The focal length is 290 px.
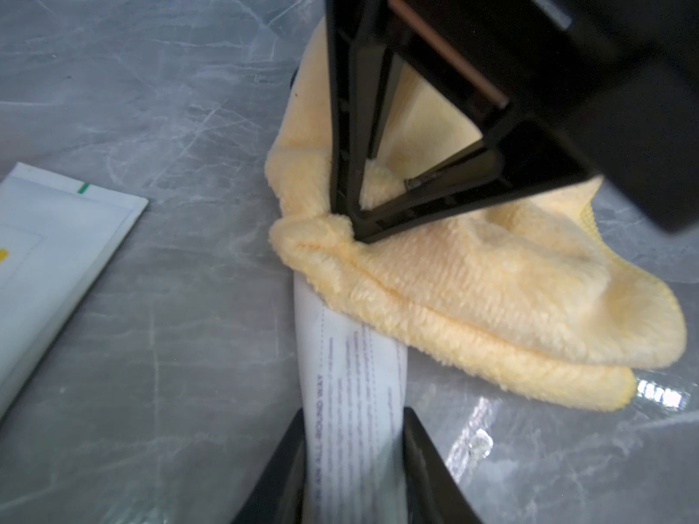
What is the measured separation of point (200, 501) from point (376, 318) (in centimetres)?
7.3

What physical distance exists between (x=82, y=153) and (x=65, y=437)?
10.3 centimetres

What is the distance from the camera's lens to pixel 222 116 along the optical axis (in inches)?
5.60

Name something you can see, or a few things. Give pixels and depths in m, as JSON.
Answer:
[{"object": "white toothpaste tube", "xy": [350, 358], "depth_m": 0.093}, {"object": "folded yellow cloth", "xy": [491, 290], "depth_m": 0.089}]

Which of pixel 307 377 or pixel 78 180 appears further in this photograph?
pixel 78 180

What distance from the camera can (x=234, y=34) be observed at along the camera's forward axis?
0.539 feet

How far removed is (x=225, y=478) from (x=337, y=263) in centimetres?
7.1

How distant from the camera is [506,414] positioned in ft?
0.350

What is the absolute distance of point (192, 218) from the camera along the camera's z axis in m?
0.121

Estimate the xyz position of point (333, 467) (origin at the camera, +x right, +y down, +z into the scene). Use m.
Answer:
(-0.004, 0.053, 0.081)

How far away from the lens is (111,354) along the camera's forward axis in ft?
0.331

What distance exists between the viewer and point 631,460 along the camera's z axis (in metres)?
0.105

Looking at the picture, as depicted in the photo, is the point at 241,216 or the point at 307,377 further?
the point at 241,216

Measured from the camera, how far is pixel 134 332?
4.10 inches

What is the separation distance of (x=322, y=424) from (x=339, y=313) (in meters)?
0.032

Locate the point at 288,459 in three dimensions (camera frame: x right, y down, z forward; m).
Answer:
(-0.015, 0.045, 0.072)

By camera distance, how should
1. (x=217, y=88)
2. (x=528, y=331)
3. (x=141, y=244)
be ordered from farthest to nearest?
(x=217, y=88)
(x=141, y=244)
(x=528, y=331)

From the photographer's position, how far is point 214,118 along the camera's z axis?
0.464 ft
